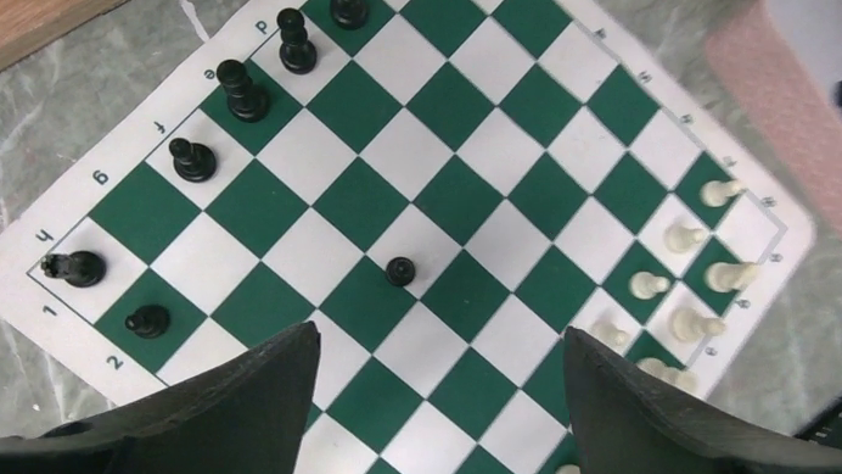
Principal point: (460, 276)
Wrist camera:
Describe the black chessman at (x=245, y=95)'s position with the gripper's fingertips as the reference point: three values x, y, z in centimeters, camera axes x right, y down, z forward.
-9.5, -10.2, 9.6
